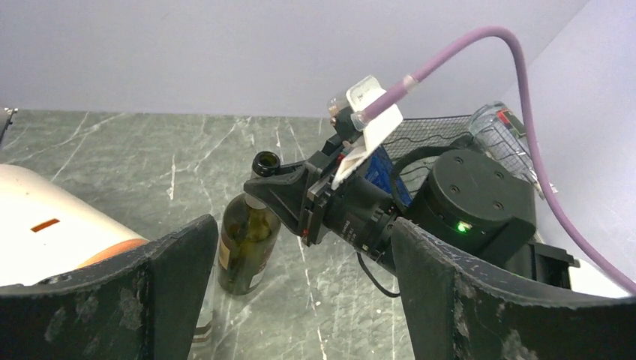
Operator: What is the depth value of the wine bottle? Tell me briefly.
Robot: About 38.8 centimetres.
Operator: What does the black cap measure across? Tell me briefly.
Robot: Close to 2.8 centimetres.
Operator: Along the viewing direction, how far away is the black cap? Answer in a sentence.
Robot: I'd estimate 33.9 centimetres.
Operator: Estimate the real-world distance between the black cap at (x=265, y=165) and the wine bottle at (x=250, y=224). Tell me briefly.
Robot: About 8.8 centimetres.
